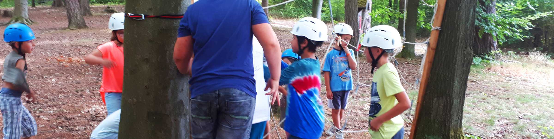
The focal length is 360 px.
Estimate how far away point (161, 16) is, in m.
2.264
